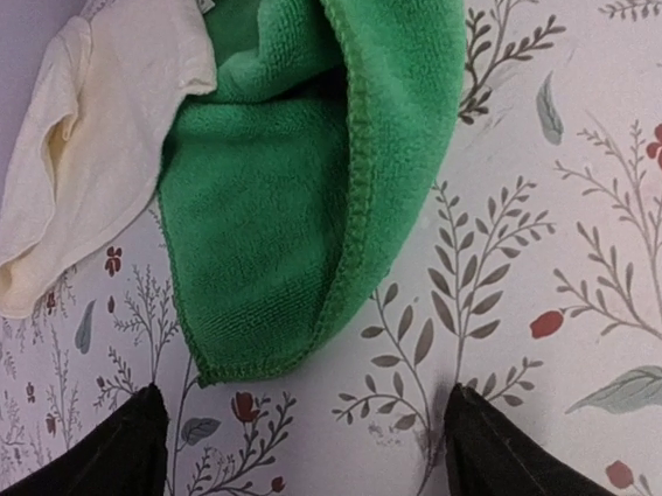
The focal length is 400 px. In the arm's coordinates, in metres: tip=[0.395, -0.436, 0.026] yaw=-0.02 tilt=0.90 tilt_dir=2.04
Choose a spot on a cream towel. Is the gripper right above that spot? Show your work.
Cream towel: pixel (98, 134)
Going straight down, the gripper lands at: (343, 399)
Offset right in the picture ≈ -0.166 m
Offset up in the picture ≈ 0.140 m
Picture right, in the arm's axes = (cos(yaw), sin(yaw)) = (cos(-0.02), sin(-0.02)) = (1.000, -0.020)
Picture up, in the arm's axes = (-sin(yaw), cos(yaw)) = (0.020, 1.000)
Move = offset right * picture right + offset up * picture up = -0.166 * (1.000, -0.020) + 0.140 * (0.020, 1.000) = (-0.163, 0.143) m
Target = tip + move = (0.395, -0.436) + (-0.163, 0.143) = (0.232, -0.293) m
Distance to move = sqrt((-0.163)^2 + 0.143^2) = 0.217 m
Lined up (within 0.02 m)? 0.217 >= 0.02, so no
